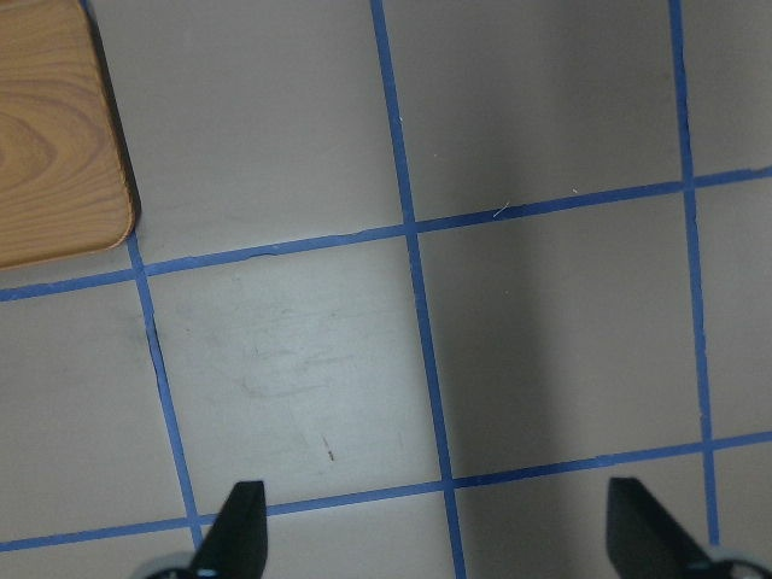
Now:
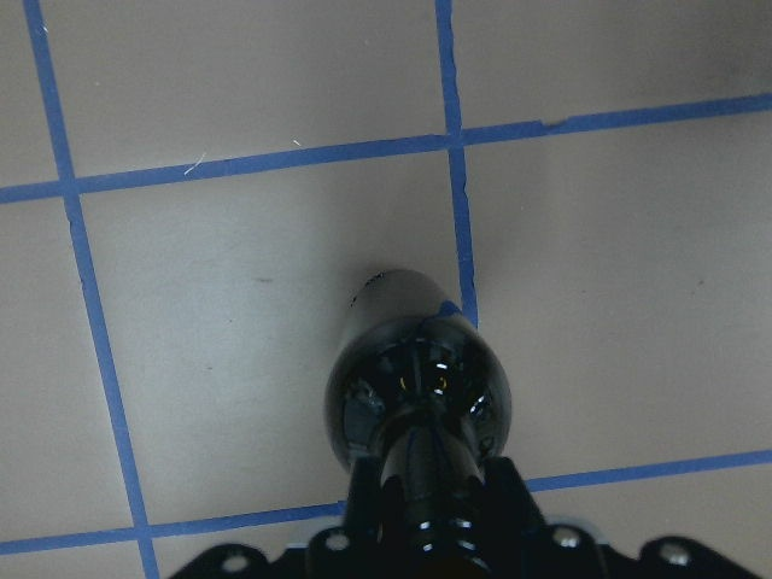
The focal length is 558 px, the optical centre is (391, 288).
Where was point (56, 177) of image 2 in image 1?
[402, 222]
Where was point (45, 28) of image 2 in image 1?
[400, 118]
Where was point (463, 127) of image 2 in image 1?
[694, 175]
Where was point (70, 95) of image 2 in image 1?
[416, 164]
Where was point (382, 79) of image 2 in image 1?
[637, 144]
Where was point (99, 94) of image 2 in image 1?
[436, 162]
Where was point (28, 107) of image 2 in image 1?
[385, 173]
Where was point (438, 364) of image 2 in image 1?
out of view
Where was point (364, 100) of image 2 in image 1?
[624, 159]
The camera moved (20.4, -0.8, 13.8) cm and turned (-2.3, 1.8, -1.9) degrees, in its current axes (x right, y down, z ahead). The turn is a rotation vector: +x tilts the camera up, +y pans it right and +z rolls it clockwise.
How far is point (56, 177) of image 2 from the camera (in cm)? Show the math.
In image 1: (402, 222)
Lens distortion: small
With the camera's turn undone = (402, 222) rotated by (2.3, -1.8, 1.9) degrees = (387, 199)
Shift in x = 387 − 56 = 331 px
Pixels from centre = 387 − 391 = -4 px
Depth = (focal length × move right − pixels from centre × move ahead) ÷ shift = (558 × 20.4 − (-4) × 13.8) ÷ 331 = (11383.2 − (-55.2)) ÷ 331 = 11438.4 ÷ 331 = 34.6 cm
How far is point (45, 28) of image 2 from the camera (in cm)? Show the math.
In image 1: (400, 118)
Lens distortion: small
With the camera's turn undone = (400, 118) rotated by (2.3, -1.8, 1.9) degrees = (389, 93)
Shift in x = 389 − 45 = 344 px
Pixels from centre = 389 − 391 = -2 px
Depth = (focal length × move right − pixels from centre × move ahead) ÷ shift = (558 × 20.4 − (-2) × 13.8) ÷ 344 = (11383.2 − (-27.6)) ÷ 344 = 11410.8 ÷ 344 = 33.2 cm
